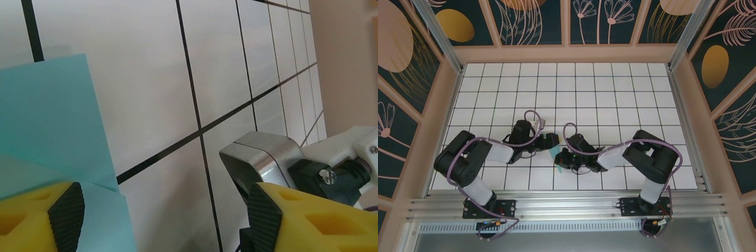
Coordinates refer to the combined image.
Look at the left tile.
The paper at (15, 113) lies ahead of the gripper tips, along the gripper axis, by 0.8 cm.
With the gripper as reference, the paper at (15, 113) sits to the left.
